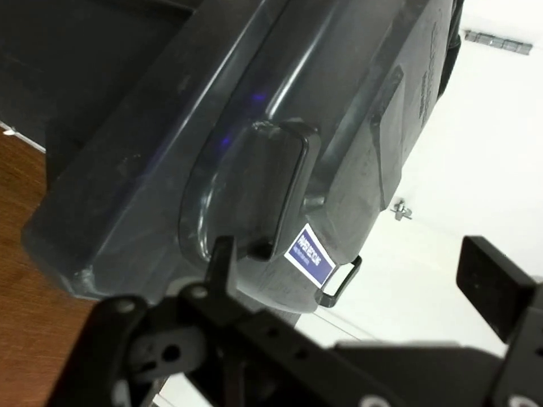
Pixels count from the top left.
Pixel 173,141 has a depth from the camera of 232 millimetres.
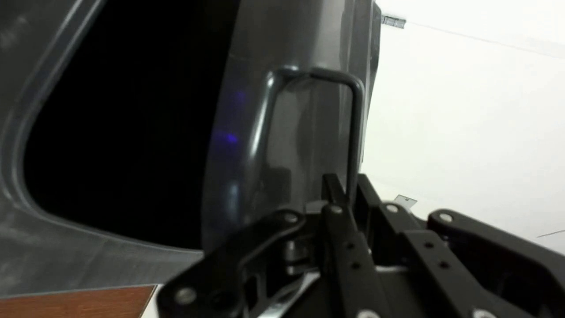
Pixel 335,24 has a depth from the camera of 183 millimetres.
